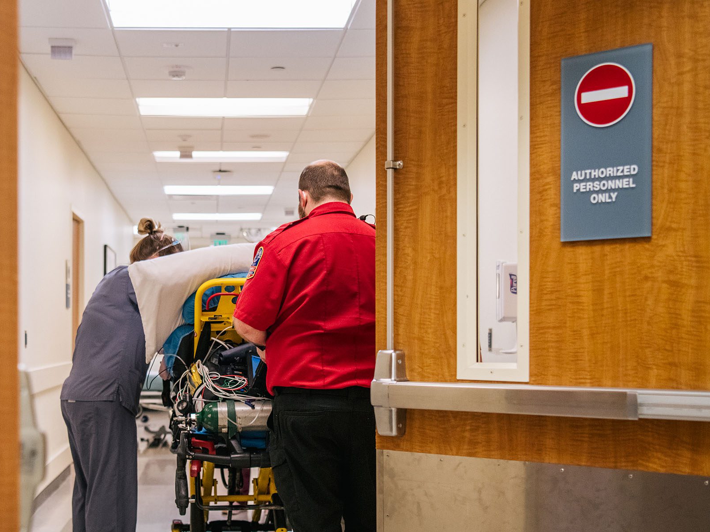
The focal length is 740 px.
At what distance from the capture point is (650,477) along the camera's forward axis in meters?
1.79

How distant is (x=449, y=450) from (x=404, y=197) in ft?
2.33

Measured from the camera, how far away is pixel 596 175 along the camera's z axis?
1.86m

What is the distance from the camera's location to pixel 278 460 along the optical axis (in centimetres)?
243

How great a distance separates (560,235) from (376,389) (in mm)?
631

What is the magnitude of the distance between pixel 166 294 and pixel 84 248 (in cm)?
573

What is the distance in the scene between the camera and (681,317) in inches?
69.4

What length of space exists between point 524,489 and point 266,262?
1.07 meters

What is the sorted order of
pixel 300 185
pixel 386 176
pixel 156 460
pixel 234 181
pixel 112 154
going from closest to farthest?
1. pixel 386 176
2. pixel 300 185
3. pixel 156 460
4. pixel 112 154
5. pixel 234 181

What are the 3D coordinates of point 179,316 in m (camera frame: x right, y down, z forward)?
(-0.78, 0.22, 3.32)

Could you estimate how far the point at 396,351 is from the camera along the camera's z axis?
204cm

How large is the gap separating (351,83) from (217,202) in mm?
6385

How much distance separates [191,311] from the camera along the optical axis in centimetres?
331

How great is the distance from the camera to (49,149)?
21.1 ft

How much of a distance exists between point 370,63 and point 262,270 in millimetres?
3439

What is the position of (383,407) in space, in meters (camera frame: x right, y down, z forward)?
(0.08, 0.38, 2.01)

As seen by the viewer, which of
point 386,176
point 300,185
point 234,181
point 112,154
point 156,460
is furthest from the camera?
point 234,181

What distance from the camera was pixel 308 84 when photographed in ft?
19.6

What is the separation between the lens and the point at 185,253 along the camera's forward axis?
327cm

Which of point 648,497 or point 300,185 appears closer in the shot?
point 648,497

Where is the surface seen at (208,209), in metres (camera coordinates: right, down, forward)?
(-2.50, -0.96, 12.70)

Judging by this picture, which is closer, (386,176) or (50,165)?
(386,176)
